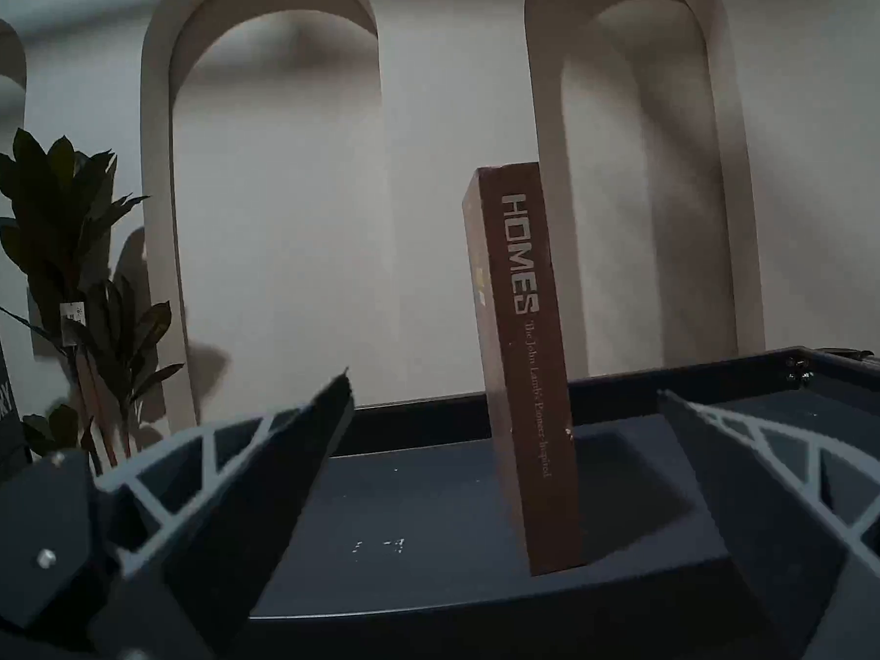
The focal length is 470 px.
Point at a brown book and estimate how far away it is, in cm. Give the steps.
Position in the image: (504, 209)
Edges: (498, 167), (551, 571)
Span in the image = √((551 - 498)² + (571 - 167)²) = 407 px
Actual span ≈ 26.9 cm
Distance = focal length · actual span / span in the image = 470 · 26.9 / 407 = 31.1 cm
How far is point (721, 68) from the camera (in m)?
1.783
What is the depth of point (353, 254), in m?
1.665
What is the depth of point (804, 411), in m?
0.520
